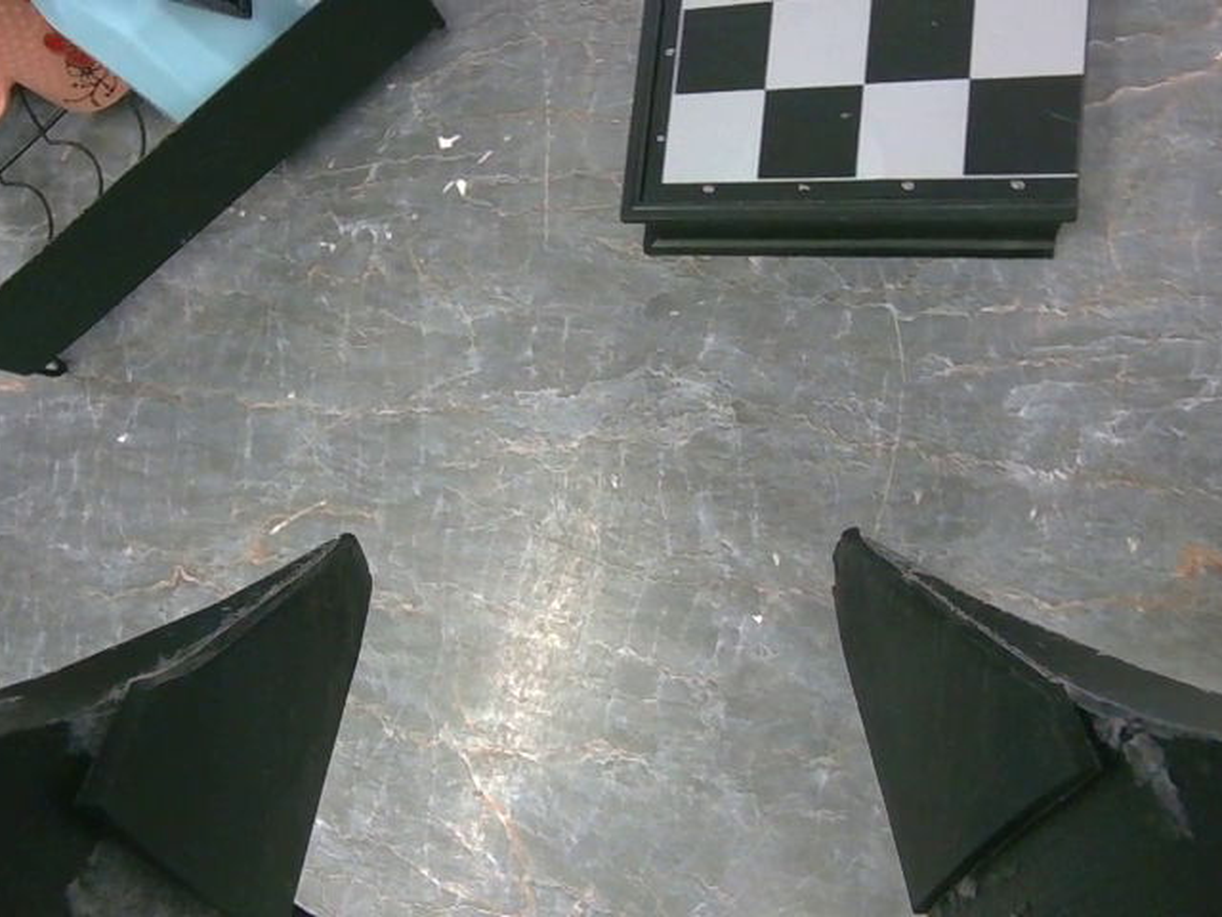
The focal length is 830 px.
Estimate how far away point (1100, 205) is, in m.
0.30
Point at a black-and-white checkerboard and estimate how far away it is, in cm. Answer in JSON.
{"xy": [833, 90], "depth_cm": 29.9}
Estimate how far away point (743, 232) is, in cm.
32.5
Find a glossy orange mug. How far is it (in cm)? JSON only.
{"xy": [29, 56], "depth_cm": 38.6}
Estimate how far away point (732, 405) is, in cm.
33.4
